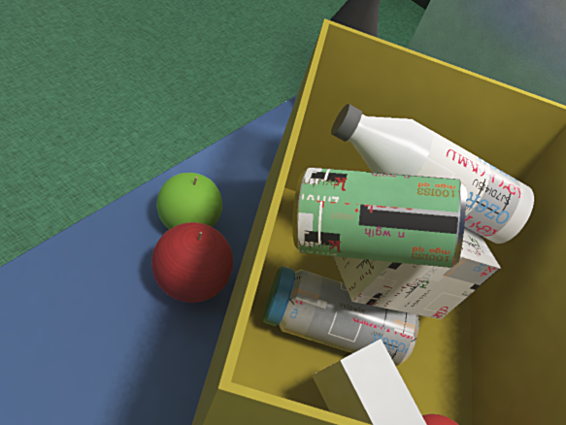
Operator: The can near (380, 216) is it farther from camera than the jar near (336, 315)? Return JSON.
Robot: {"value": false}
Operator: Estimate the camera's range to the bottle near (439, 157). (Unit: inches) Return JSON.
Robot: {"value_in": 21.3}
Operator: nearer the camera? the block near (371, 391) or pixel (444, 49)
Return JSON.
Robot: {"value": "block near (371, 391)"}
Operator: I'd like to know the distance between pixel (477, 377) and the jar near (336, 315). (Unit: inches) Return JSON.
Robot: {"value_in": 6.6}
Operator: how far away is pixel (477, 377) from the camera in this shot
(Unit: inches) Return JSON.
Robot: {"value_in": 24.6}
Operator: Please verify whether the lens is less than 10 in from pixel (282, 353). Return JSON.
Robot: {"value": false}
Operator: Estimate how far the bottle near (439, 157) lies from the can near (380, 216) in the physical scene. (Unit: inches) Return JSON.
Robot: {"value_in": 4.8}
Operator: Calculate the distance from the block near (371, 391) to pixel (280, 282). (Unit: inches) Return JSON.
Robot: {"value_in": 5.5}
